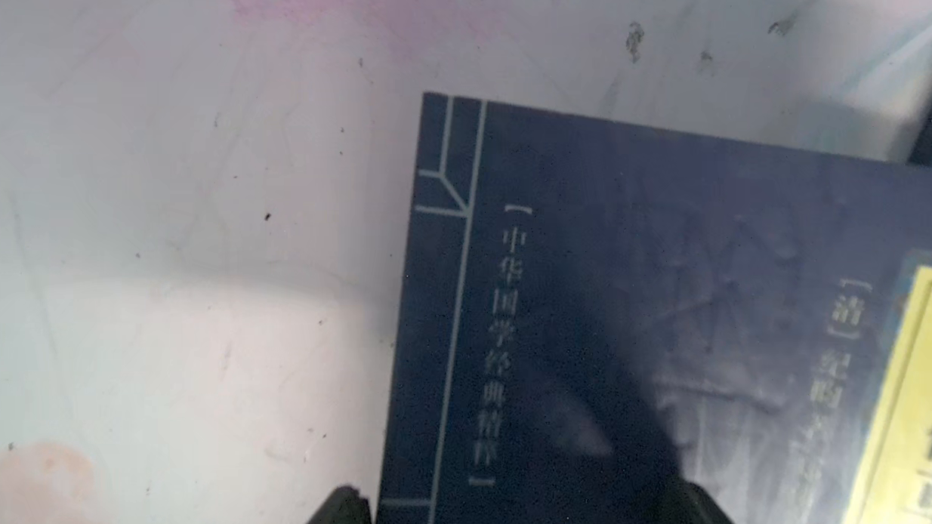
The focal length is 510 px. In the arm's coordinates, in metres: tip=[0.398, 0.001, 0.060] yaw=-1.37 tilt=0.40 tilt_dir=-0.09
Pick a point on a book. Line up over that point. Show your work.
Book: pixel (922, 359)
Spot straight below the gripper: (517, 490)
Offset right in the picture ≈ 0.073 m
Offset up in the picture ≈ 0.024 m
Picture right, in the arm's axes = (cos(yaw), sin(yaw)) = (cos(-1.37), sin(-1.37)) = (0.199, -0.980)
Picture up, in the arm's axes = (-sin(yaw), cos(yaw)) = (0.980, 0.199)
Move = offset right × picture right + offset up × picture up = 0.073 × (0.199, -0.980) + 0.024 × (0.980, 0.199) = (0.038, -0.067) m
Goal = tip + move = (0.398, 0.001) + (0.038, -0.067) = (0.436, -0.066) m
Length of the move = √(0.038² + (-0.067)²) = 0.077 m
Lined up to begin with (within 0.02 m)? 0.077 ≥ 0.02, so no
